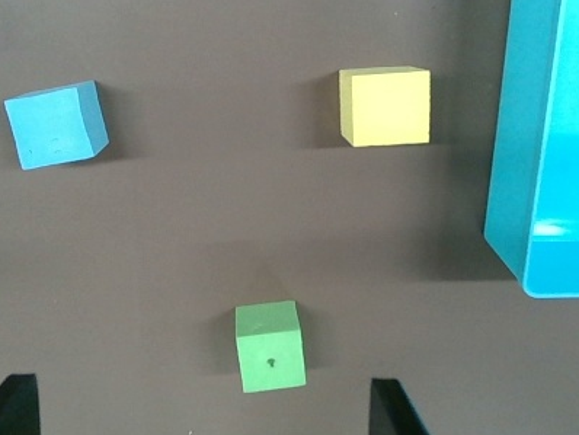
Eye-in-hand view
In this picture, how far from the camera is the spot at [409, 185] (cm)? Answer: About 55.0 centimeters.
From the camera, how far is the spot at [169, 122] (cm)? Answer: Its depth is about 51.0 centimeters.
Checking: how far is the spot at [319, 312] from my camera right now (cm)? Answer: It's 58.7 centimeters away.
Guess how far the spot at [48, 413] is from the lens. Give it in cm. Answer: It's roughly 60.1 centimeters from the lens.
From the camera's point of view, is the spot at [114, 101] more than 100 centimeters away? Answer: Nope.
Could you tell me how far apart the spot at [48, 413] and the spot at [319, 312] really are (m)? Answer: 0.313 meters or so.
